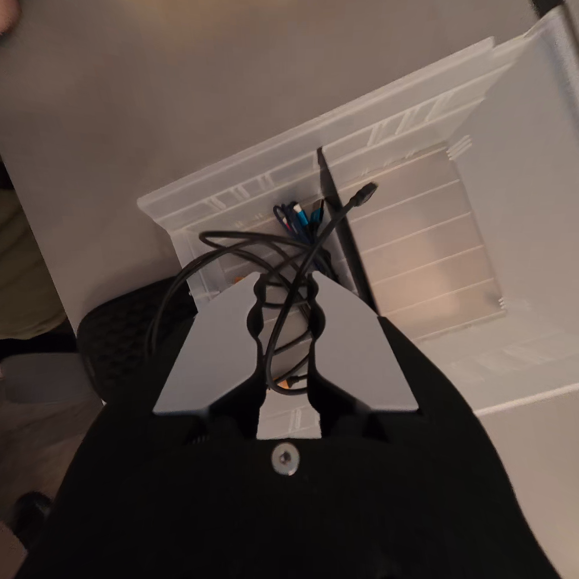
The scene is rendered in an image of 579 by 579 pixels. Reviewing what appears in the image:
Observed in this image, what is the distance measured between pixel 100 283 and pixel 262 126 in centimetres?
26.1

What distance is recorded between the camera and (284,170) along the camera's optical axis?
0.626 ft

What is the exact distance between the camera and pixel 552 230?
17.6 cm

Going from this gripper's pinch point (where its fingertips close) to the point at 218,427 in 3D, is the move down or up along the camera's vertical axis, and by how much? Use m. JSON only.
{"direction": "down", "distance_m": 0.040}

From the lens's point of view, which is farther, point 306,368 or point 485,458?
point 306,368

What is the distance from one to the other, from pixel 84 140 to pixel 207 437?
0.375 m

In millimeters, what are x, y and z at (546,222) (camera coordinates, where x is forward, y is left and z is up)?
(178, -188, 49)

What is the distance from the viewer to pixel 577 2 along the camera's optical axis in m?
0.218

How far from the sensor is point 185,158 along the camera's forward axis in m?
0.271

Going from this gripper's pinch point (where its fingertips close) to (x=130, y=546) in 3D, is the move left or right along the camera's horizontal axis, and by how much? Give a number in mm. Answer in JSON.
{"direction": "left", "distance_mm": 25}

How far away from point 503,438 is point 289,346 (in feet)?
0.785

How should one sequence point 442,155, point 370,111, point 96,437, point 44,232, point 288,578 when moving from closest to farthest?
point 288,578, point 96,437, point 370,111, point 442,155, point 44,232

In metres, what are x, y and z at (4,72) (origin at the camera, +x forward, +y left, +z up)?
(0.289, 0.338, 0.258)

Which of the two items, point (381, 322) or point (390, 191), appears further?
point (390, 191)

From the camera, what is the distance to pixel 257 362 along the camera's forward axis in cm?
7.6

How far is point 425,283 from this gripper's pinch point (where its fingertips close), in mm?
176

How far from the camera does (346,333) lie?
0.087 meters

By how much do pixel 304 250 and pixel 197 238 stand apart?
0.107 m

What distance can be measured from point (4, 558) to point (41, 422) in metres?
0.534

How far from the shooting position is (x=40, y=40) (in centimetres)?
28.0

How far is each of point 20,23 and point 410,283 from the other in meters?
0.532

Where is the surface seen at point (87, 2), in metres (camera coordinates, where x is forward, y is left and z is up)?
(0.271, 0.225, 0.320)

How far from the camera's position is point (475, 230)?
24.1 centimetres

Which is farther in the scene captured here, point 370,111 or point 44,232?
point 44,232

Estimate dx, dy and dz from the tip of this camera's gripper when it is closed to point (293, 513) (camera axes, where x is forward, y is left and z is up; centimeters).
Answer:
(-10.2, -0.2, -4.6)

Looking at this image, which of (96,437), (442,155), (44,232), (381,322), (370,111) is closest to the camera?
(96,437)

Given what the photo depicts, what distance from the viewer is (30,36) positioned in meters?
0.282
